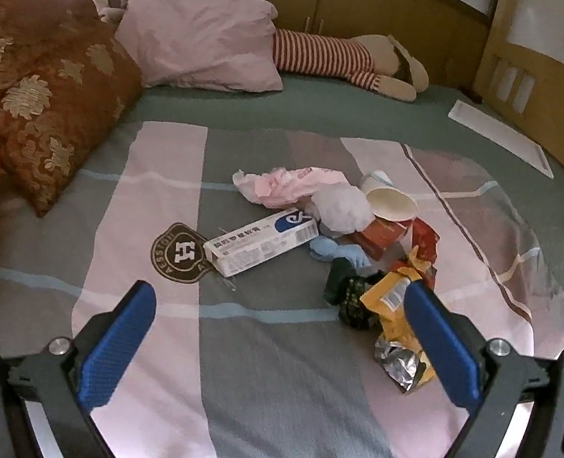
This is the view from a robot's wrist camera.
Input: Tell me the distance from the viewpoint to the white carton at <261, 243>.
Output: Estimated at 33.3 centimetres.
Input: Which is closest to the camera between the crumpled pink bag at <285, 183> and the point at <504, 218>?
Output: The crumpled pink bag at <285, 183> is closer.
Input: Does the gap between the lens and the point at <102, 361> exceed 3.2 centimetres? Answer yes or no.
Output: Yes
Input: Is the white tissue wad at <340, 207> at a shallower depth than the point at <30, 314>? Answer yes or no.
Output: No
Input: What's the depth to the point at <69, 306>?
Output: I'd say 25.0 centimetres.
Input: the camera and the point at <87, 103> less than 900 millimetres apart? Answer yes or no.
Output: Yes
